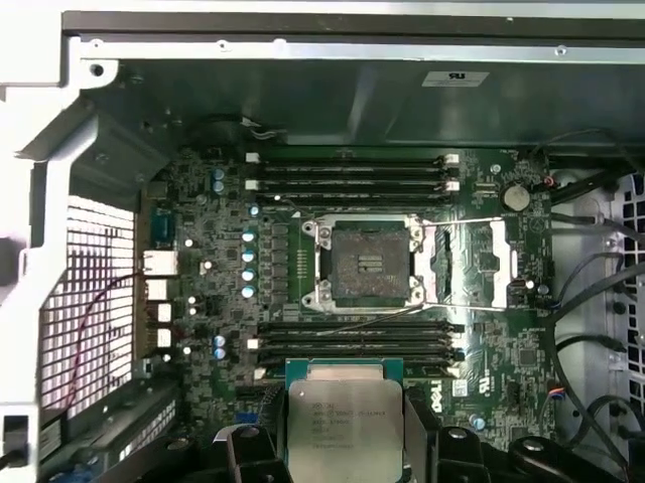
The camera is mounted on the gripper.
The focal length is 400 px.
Find the difference in distance from the camera, the point at <541, 206> versus the point at <316, 370>. Use centimeters. Spell it out. sixteen centimetres
Compute the depth of the point at <21, 56> in camera coordinates. Use centimeters. Spell it out. sixteen centimetres
Ranking the point at <122, 373> and the point at <452, 251> by distance from the camera, which comes out farther? the point at <452, 251>
Compute the depth of the point at <132, 41> in camera coordinates. Use centimeters. Spell it out. sixteen centimetres
The point at <492, 30> is how far from the camera? Use centimeters. Spell it out. sixteen centimetres
So how far is the point at <541, 206> from the point at <21, 56>? Use centimeters. Spell it out. thirty-three centimetres
